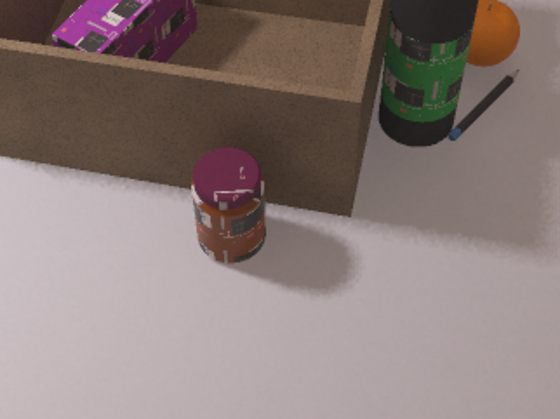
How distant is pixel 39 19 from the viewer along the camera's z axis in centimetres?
109.6

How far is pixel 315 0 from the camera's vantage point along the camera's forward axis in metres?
1.116

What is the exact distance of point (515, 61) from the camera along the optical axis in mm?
1107

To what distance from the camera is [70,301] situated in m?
0.945

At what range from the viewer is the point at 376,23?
90.7 cm

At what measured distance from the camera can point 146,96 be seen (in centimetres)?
90.8

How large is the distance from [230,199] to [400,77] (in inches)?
8.34

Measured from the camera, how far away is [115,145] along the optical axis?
3.217ft

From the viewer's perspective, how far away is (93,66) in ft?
2.918

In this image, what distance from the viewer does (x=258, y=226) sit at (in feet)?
3.068

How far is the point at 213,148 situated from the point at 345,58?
0.755 ft

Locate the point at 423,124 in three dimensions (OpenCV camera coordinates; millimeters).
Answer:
(139, -83, 1013)

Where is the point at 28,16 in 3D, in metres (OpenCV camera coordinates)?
(-0.265, -0.203, 1.066)

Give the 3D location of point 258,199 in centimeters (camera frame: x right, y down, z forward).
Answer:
(-1.9, -0.9, 90.6)
